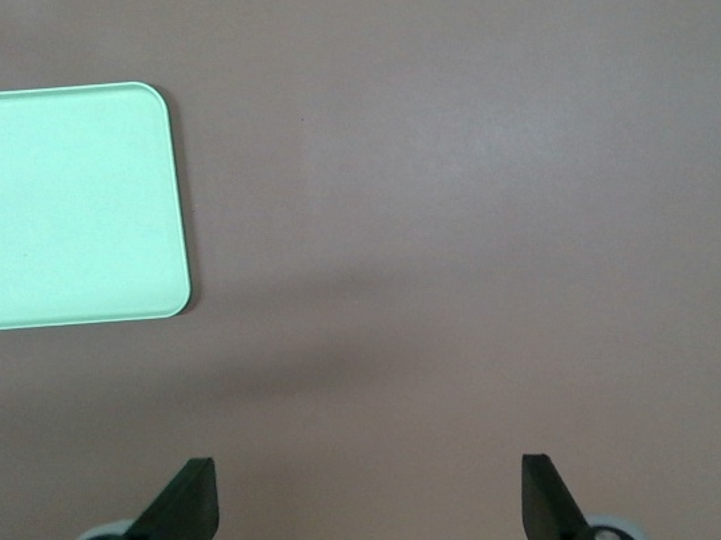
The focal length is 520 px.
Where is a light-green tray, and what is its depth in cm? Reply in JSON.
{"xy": [77, 228], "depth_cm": 59.4}
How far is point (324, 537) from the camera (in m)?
0.65
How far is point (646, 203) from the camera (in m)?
0.59
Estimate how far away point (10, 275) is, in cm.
60.0
